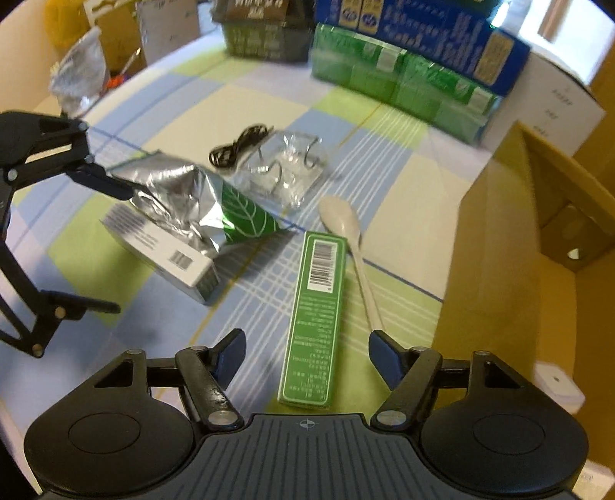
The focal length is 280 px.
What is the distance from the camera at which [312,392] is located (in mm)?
150

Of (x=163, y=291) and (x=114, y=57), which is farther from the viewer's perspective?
(x=114, y=57)

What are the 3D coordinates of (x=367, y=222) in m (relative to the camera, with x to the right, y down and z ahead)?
(0.058, -0.041, 0.269)

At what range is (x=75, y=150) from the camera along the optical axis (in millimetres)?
138

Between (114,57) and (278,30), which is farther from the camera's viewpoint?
(114,57)

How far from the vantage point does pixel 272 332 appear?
0.219 meters

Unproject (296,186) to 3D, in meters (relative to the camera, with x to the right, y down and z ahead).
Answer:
(-0.010, -0.077, 0.271)

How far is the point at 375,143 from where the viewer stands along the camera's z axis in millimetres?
319

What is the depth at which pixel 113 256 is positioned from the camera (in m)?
0.234

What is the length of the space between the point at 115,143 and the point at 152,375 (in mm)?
367

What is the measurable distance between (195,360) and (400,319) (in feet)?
0.611

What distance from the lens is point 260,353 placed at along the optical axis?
21.1 cm

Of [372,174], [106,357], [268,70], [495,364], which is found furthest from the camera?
[268,70]

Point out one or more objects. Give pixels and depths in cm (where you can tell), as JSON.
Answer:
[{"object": "white plastic spoon", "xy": [346, 231]}, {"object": "coiled black cable", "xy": [238, 147]}, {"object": "white box", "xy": [168, 250], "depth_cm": 20.1}, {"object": "long green box", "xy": [315, 319], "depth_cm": 16.9}, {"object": "clear plastic package", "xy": [283, 173]}]

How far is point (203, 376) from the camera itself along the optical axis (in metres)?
0.074

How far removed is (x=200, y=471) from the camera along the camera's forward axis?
0.040 meters

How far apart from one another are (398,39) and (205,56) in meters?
0.350

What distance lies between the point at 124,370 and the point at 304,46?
0.486 m
